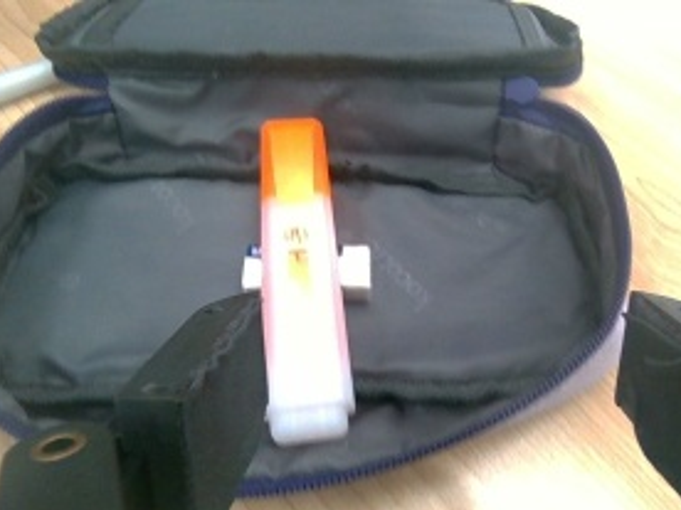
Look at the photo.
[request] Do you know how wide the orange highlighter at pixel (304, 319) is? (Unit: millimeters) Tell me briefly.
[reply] The true width of the orange highlighter at pixel (304, 319) is 23 millimeters.
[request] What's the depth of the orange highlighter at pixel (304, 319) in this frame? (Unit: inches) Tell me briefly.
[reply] The orange highlighter at pixel (304, 319) lies at roughly 6.1 inches from the camera.
